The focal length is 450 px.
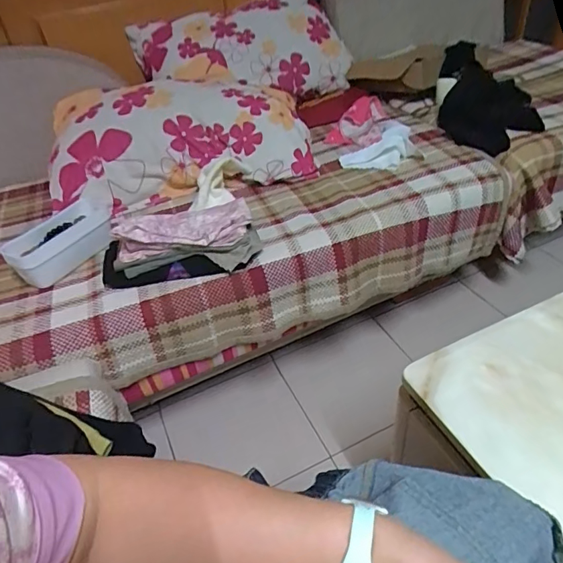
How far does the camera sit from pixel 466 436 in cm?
48.2

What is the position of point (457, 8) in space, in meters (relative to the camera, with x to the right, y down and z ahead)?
(0.586, -0.910, 1.489)

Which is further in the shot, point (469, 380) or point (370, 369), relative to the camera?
point (370, 369)

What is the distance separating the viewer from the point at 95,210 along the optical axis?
95.4 cm

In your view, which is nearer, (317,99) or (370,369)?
(370,369)

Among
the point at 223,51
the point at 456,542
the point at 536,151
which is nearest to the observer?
the point at 456,542

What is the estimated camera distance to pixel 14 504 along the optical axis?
25.3cm

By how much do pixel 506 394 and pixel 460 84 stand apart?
103.7 centimetres

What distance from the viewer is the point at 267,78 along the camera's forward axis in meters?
1.35

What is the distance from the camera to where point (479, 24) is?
157.5cm

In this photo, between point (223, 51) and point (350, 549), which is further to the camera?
point (223, 51)

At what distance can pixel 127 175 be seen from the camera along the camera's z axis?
108.1 centimetres

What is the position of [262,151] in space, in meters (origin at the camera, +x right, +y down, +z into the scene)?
(-0.047, -0.322, 1.105)

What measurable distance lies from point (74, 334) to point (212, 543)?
58.8cm

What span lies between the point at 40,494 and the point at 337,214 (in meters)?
0.81

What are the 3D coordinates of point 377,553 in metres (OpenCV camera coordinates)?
(0.062, 0.175, 0.288)

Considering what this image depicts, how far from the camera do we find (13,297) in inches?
34.61

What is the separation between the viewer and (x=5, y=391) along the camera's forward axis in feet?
1.97

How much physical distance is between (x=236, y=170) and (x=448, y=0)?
0.99m

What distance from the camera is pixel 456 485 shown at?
0.42 m

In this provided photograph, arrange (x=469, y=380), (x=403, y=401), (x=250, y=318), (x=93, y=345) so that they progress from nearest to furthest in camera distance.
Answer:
(x=469, y=380)
(x=403, y=401)
(x=93, y=345)
(x=250, y=318)

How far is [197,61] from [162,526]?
4.258 feet

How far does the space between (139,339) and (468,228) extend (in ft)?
2.53
